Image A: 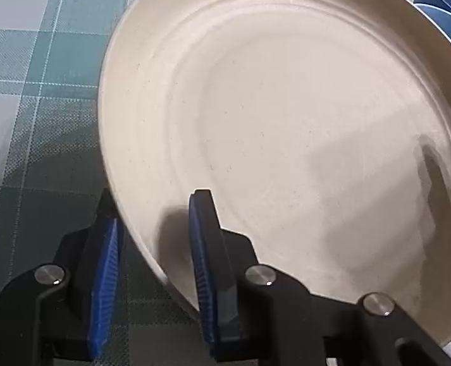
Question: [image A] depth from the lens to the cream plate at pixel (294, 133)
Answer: 18.2 centimeters from the camera.

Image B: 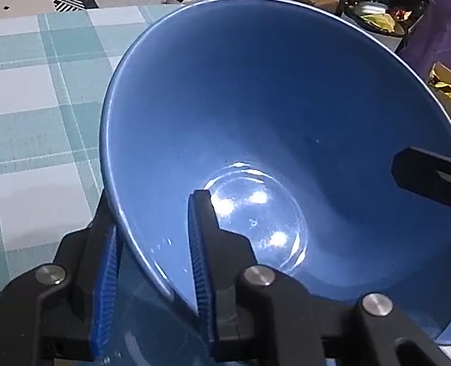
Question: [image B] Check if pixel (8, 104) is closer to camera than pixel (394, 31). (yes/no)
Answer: Yes

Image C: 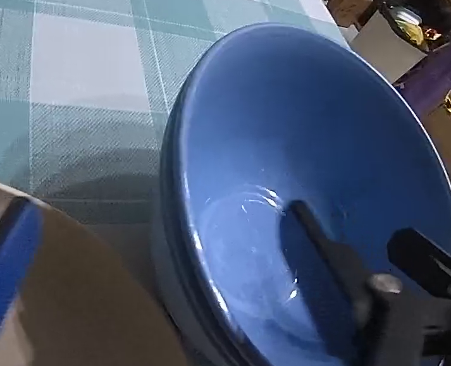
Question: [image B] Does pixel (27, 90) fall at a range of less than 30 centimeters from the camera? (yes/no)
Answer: No

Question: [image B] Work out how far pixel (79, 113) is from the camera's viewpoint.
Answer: About 45.2 centimeters from the camera.

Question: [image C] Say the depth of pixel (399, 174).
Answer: It's about 22.8 centimeters away.

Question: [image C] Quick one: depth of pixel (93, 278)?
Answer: About 17.4 centimeters from the camera.

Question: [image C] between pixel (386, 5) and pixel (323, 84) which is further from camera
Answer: My answer is pixel (386, 5).

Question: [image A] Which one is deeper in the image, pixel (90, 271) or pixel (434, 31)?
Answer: The farther one is pixel (434, 31).

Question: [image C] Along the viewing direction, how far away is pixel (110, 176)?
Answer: Estimated at 23.2 centimeters.

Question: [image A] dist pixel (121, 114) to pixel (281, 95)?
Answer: ~8.3 centimeters

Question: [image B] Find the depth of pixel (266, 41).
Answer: I'd say 19.5 centimeters.

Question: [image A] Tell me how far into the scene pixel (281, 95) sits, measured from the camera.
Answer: Maybe 18.6 centimeters.

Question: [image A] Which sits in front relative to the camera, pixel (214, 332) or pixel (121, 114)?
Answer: Looks like pixel (214, 332).

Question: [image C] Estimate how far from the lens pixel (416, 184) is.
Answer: About 22.3 centimeters from the camera.

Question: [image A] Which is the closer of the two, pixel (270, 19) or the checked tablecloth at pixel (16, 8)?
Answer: Going with pixel (270, 19).

